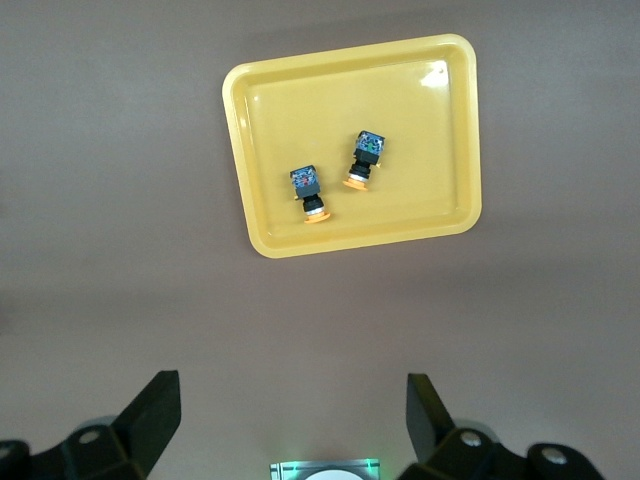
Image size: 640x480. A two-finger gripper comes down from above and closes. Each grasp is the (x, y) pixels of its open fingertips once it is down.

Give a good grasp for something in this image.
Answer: [[345, 154], [381, 166]]

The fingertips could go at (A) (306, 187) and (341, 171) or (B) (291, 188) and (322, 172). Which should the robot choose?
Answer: B

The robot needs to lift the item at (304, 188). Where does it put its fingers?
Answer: [[292, 199], [328, 187]]

